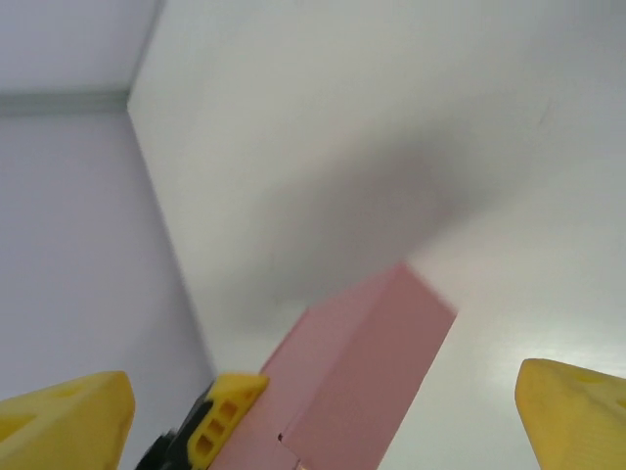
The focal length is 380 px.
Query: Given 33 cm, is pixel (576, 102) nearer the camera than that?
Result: Yes.
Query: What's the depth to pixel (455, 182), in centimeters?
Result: Around 24.6 cm.
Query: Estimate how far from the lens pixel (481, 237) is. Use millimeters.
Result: Around 241 mm.
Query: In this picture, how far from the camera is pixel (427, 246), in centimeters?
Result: The camera is 27.6 cm from pixel (427, 246).
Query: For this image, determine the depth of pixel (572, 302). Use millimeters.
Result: Looks like 209 mm.
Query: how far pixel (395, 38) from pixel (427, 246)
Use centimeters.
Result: They're about 14.3 cm apart.
